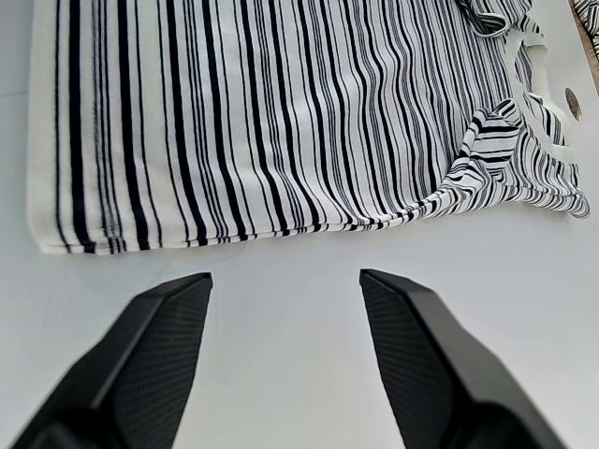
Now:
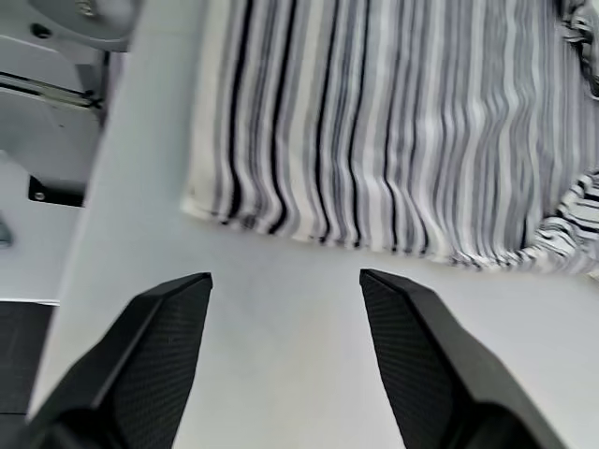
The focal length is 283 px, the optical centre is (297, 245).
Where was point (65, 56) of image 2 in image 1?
out of view
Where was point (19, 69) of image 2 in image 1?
out of view
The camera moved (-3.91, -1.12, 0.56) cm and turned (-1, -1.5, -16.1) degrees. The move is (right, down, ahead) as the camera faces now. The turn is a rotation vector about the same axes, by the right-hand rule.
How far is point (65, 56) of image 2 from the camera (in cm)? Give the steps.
In image 1: out of view, so can't triangulate
Depth by eye: about 17.2 cm
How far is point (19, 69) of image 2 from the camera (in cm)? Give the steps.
In image 1: out of view, so can't triangulate
Depth by eye: about 17.8 cm
